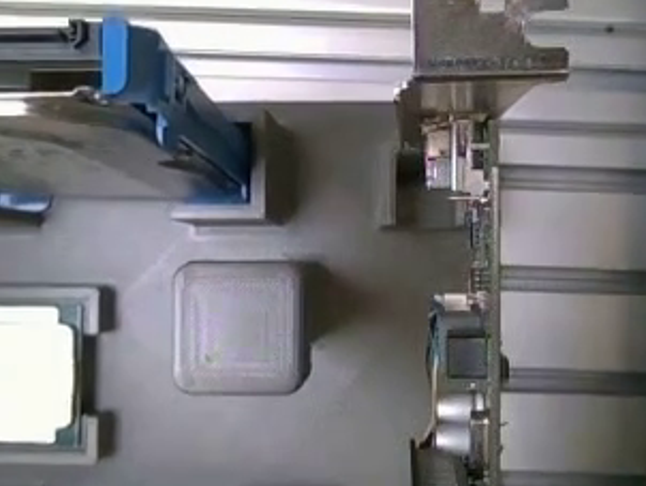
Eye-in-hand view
Under 90 mm from the camera, the point at (221, 292)?
Answer: No
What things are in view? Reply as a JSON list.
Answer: ["grey rounded square block", "circuit card with metal bracket", "metal part with blue latch", "square chip with shiny metal top", "grey holders", "grey base", "ridged metal surface"]
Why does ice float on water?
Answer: Ice floats because it is less dense than liquid water.
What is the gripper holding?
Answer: No gripper can be seen in the photo, so nothing is seen being held.
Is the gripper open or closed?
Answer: Can't tell; no gripper visible
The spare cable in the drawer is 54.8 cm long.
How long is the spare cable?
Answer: 54.8 cm
Using depth, how far is the tray located at (351, 420) from the small square chip located at (18, 375)?
Answer: 124 mm
What's the distance from my viewpoint to the small square chip located at (18, 375)?
Answer: 317 mm
What is the depth value of the tray located at (351, 420)?
Answer: 324 mm
